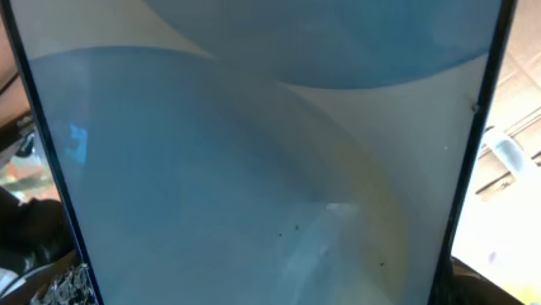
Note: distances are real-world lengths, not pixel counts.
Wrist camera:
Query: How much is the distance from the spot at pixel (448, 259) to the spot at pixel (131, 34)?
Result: 7.1 centimetres.
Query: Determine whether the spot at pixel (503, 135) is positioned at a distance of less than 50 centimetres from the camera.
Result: No.
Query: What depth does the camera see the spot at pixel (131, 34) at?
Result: 6.1 centimetres.
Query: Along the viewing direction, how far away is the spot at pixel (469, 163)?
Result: 7.1 centimetres.
